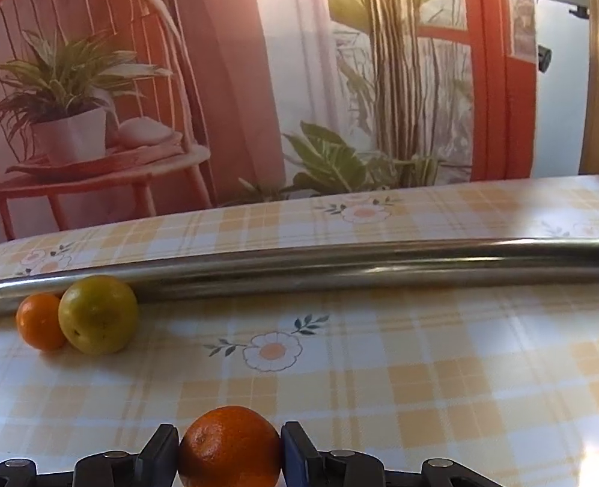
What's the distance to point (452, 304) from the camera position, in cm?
Estimated at 25 cm.

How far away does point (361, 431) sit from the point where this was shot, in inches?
Point (361, 431) sits about 7 in away.

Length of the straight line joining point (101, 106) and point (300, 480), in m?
Roughly 0.67 m.

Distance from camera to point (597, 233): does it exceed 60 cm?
no

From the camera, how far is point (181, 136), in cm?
The depth is 66 cm.

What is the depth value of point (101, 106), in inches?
25 in or so.

